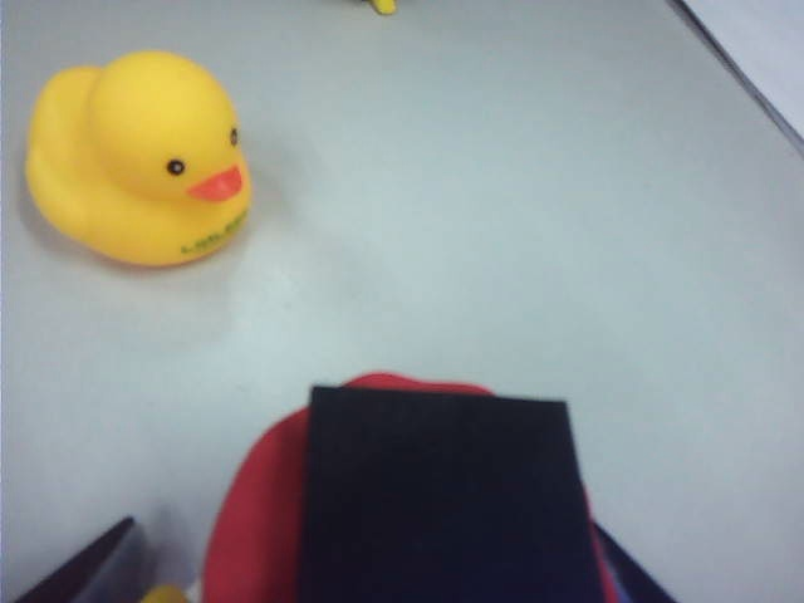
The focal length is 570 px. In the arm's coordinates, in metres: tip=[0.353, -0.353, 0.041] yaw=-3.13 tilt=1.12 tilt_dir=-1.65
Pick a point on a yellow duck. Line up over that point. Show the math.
Yellow duck: at (138, 156)
Spot straight below the gripper: (347, 548)
Offset right in the picture ≈ -0.046 m
Offset up in the picture ≈ 0.058 m
Picture right, in the arm's axes = (cos(yaw), sin(yaw)) = (cos(-3.13), sin(-3.13)) = (-1.000, -0.012)
Picture up, in the arm's axes = (-sin(yaw), cos(yaw)) = (0.012, -1.000)
Move = offset right × picture right + offset up × picture up = -0.046 × (-1.000, -0.012) + 0.058 × (0.012, -1.000) = (0.047, -0.057) m
New position = tip + move = (0.353, -0.353) + (0.047, -0.057) = (0.400, -0.410) m
Length of the move = √(0.047² + (-0.057)²) = 0.074 m
Lined up before moving (within 0.02 m)? 0.074 ≥ 0.02, so no
